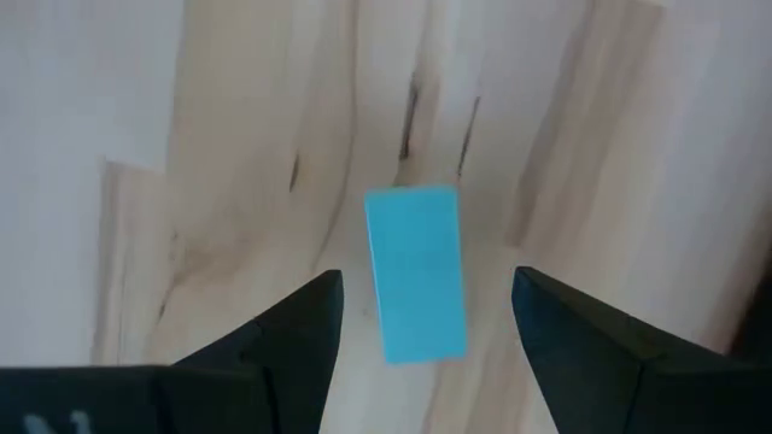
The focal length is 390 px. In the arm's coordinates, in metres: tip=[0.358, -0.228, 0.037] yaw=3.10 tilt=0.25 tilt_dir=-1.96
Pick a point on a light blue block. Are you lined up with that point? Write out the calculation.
Light blue block: at (417, 271)
Going straight down, the gripper lands at: (413, 263)
Offset right in the image ≈ 0.001 m
Offset up in the image ≈ -0.003 m
Image right, in the arm's axes = (cos(yaw), sin(yaw)) = (cos(3.10), sin(3.10)) = (-0.999, 0.042)
Image up, in the arm's axes = (-sin(yaw), cos(yaw)) = (-0.042, -0.999)
Move = offset right × image right + offset up × image up = 0.001 × (-0.999, 0.042) + (-0.003) × (-0.042, -0.999) = (-0.001, 0.003) m
Target = tip + move = (0.358, -0.228) + (-0.001, 0.003) = (0.357, -0.225) m
Length of the move = √((-0.001)² + 0.003²) = 0.003 m
Lined up (within 0.02 m)? 0.003 < 0.02, so yes
